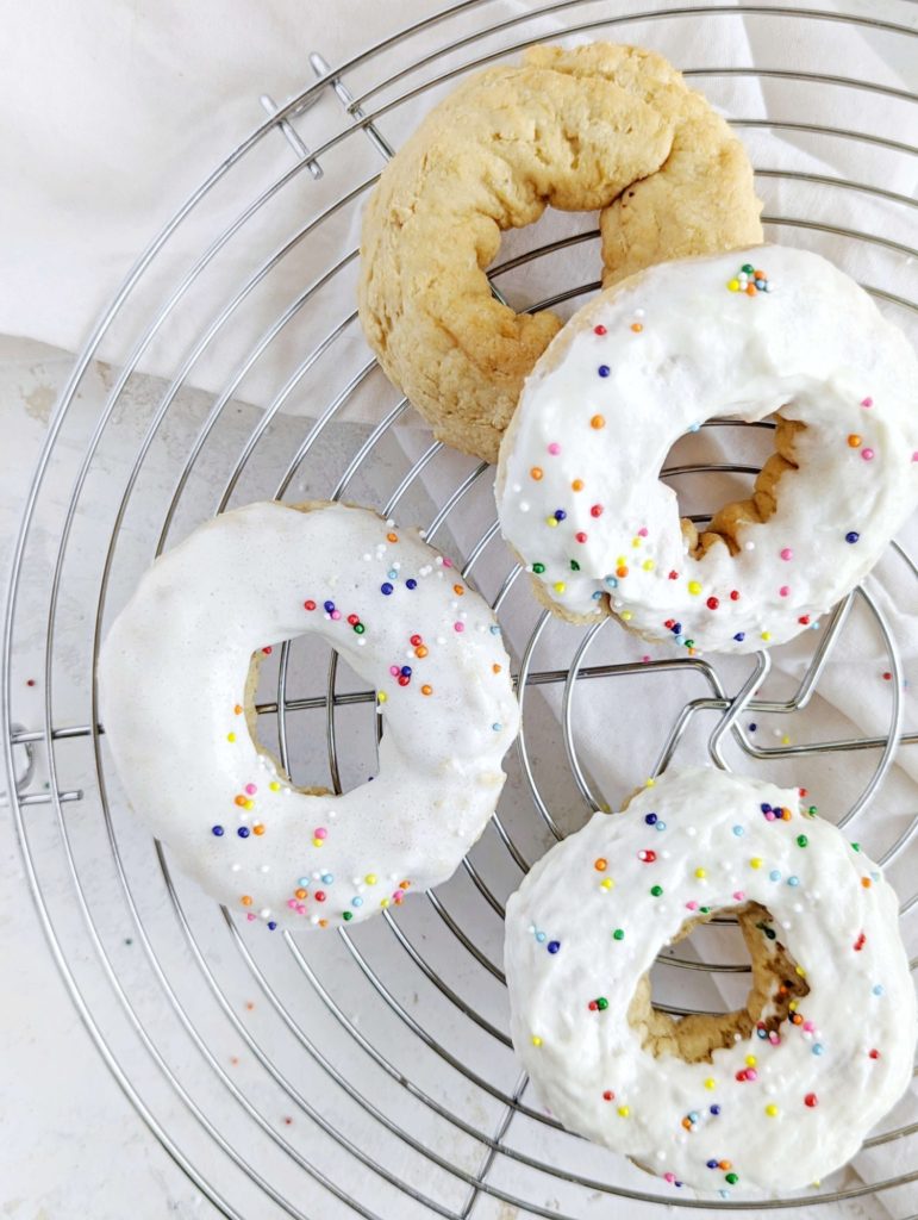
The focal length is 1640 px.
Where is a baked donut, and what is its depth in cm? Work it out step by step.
Position in the image: (735, 1060)
Endpoints: (574, 836), (856, 1149)
Size in the image = √((856 - 574)² + (1149 - 836)²) = 421 px
Physical size ≈ 8.5 cm
Distance = focal length × physical size / size in the image = 1640 × 8.5 / 421 = 33.1 cm
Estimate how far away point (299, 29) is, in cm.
36.5
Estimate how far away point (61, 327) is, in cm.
37.2
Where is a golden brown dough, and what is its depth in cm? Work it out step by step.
Position in the image: (506, 186)
Endpoints: (378, 354), (681, 83)
Size in the image = √((681 - 378)² + (354 - 83)²) = 407 px
Physical size ≈ 8.2 cm
Distance = focal length × physical size / size in the image = 1640 × 8.2 / 407 = 33.0 cm
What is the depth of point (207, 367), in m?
0.376
